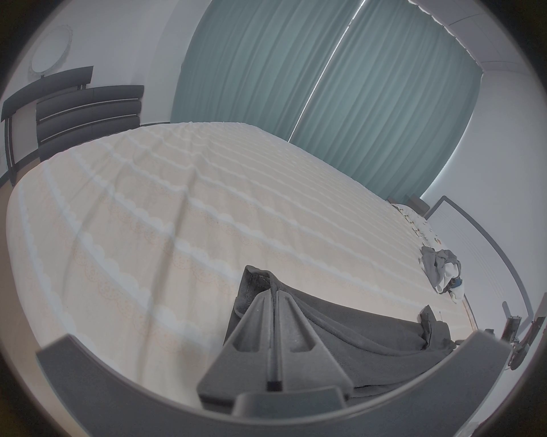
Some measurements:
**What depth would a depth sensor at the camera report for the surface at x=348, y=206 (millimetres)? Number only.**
508

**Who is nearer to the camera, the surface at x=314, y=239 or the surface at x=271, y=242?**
surface at x=271, y=242

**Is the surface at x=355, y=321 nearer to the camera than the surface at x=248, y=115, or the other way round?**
surface at x=355, y=321

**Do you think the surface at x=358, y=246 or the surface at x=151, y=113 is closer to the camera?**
surface at x=358, y=246

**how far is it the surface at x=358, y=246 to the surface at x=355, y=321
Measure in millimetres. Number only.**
206

